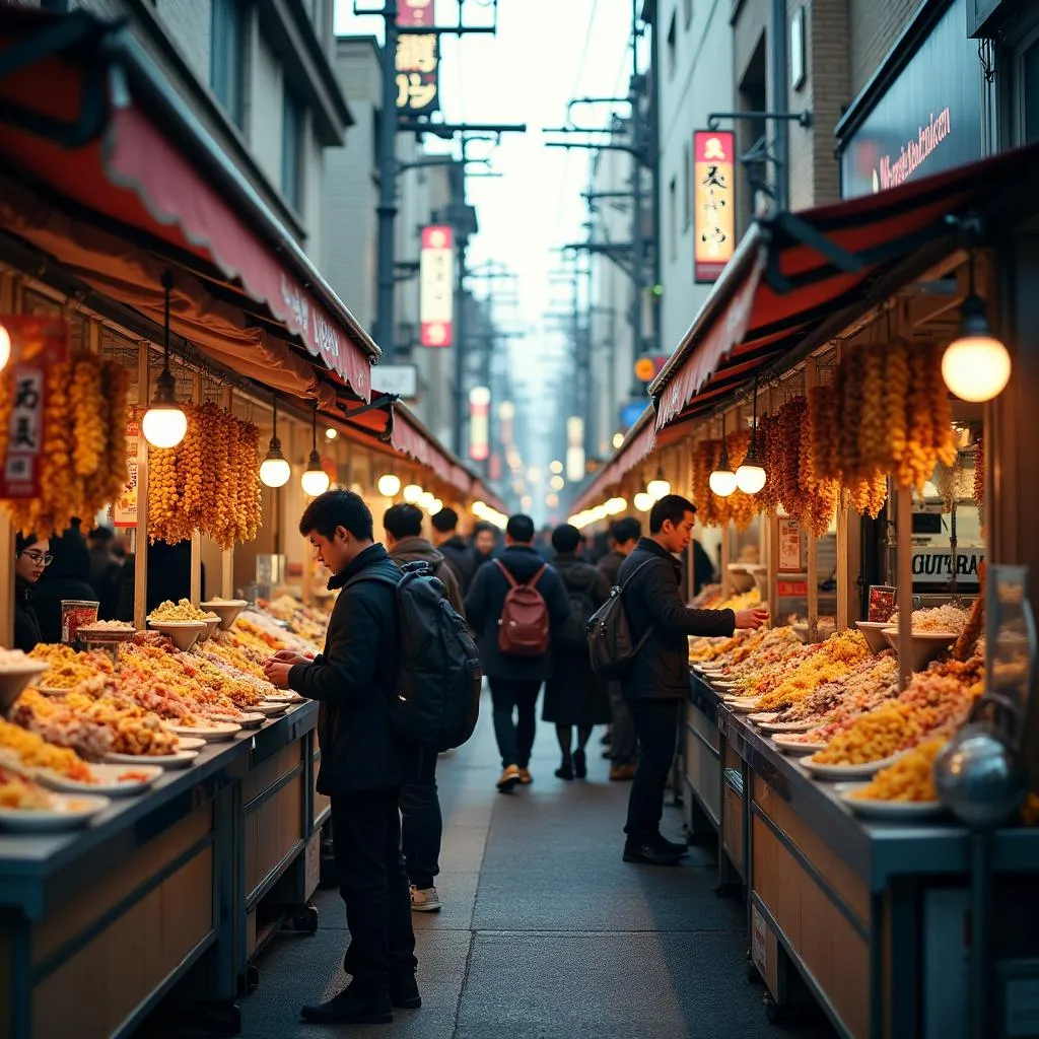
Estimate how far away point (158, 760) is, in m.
5.00
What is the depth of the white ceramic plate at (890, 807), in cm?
424.6
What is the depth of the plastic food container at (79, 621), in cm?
684.8
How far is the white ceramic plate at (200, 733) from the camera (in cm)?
573.8
